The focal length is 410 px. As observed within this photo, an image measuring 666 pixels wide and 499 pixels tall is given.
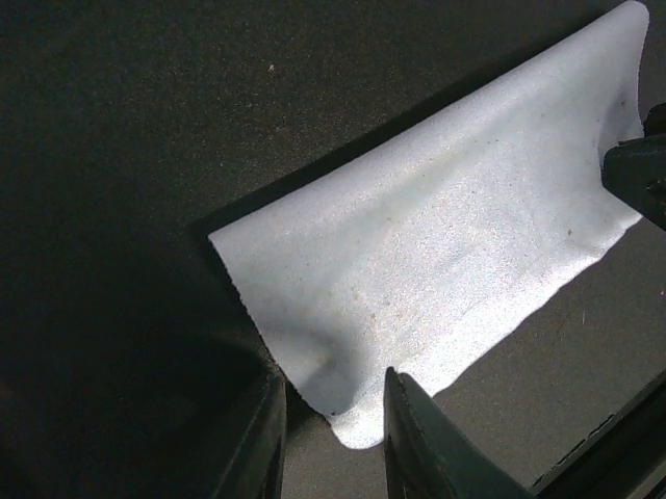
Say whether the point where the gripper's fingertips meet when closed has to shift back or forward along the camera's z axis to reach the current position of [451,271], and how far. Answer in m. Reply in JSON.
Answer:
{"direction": "forward", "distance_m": 0.019}

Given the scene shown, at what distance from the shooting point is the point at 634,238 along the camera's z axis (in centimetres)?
15.2

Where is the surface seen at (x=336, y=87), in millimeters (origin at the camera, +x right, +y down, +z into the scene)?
(1, -38, 93)

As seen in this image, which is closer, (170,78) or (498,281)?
(170,78)

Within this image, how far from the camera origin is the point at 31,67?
69mm

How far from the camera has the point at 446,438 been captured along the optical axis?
0.063 m

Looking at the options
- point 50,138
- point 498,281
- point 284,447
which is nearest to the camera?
point 50,138

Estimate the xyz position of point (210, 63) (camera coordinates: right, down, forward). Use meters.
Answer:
(-0.025, -0.038, 0.081)

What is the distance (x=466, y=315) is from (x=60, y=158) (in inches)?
4.18

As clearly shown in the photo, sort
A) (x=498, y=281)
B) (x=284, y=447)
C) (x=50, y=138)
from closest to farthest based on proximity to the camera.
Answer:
(x=50, y=138) → (x=284, y=447) → (x=498, y=281)

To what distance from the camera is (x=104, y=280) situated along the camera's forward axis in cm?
7.9

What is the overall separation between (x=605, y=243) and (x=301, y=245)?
0.113 m

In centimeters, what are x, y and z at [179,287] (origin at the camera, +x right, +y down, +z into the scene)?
(-3.2, 0.7, 8.5)

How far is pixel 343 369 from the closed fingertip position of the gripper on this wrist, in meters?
0.010

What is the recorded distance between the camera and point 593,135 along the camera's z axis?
13.0 cm

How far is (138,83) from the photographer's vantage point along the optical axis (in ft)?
0.250

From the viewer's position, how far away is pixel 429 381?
4.65 inches

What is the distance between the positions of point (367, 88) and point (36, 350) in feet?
0.291

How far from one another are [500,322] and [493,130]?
0.058 m

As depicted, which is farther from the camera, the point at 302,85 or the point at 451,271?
the point at 451,271

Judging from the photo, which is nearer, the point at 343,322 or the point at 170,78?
the point at 170,78

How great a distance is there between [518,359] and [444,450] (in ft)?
0.287

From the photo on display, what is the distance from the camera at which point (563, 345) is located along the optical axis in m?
0.144

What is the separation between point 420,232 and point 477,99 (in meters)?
0.039

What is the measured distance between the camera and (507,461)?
0.461 ft

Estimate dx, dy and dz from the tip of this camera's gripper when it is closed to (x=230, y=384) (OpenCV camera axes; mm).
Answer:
(-24, -3, -2)

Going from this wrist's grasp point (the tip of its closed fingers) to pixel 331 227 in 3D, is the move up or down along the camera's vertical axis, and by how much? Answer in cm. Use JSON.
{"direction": "up", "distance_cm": 3.9}
